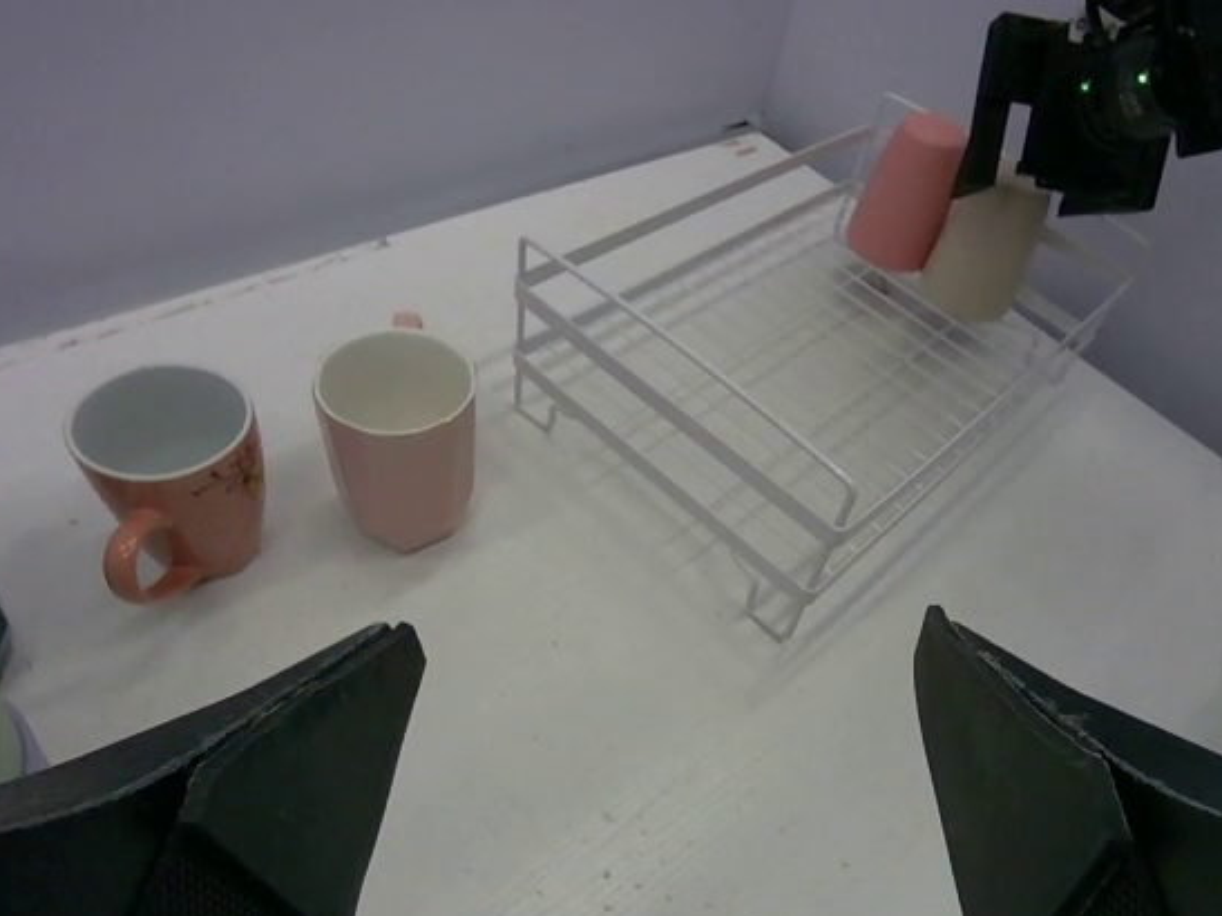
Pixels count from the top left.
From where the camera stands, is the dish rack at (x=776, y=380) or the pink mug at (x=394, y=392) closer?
the pink mug
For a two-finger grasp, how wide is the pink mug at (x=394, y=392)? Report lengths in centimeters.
8 centimeters
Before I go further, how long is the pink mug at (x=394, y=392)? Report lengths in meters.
0.12 meters
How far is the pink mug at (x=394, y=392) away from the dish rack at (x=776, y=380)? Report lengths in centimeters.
30 centimeters
